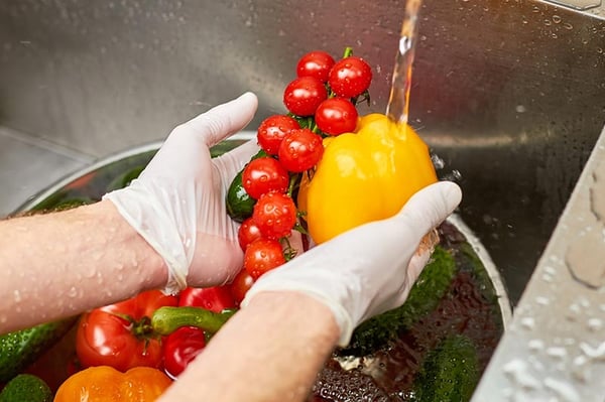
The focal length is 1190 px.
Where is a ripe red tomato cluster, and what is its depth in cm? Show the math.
Position in the image: (294, 155)
Endpoints: (234, 296), (347, 48)
Size in the image = √((347 - 234)² + (296 - 48)²) = 273 px
True size ≈ 19.3 cm
Distance = focal length × true size / size in the image = 1190 × 19.3 / 273 = 84.1 cm
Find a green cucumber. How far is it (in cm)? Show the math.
Position in the image: (409, 309)
Endpoints: (341, 355), (455, 261)
Size in the image = √((455 - 341)² + (355 - 261)²) = 148 px
True size ≈ 11.6 cm
Distance = focal length × true size / size in the image = 1190 × 11.6 / 148 = 93.3 cm
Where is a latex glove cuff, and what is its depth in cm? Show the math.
Position in the image: (154, 230)
Endpoints: (127, 187), (186, 286)
Size in the image = √((186 - 127)² + (286 - 187)²) = 115 px
True size ≈ 8.1 cm
Distance = focal length × true size / size in the image = 1190 × 8.1 / 115 = 83.8 cm
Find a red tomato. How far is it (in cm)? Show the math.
Position in the image: (122, 333)
Endpoints: (78, 357), (177, 301)
Size in the image = √((177 - 78)² + (357 - 301)²) = 114 px
True size ≈ 8.9 cm
Distance = focal length × true size / size in the image = 1190 × 8.9 / 114 = 92.9 cm
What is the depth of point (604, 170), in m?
0.705
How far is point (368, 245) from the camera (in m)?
0.754
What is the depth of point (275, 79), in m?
1.097
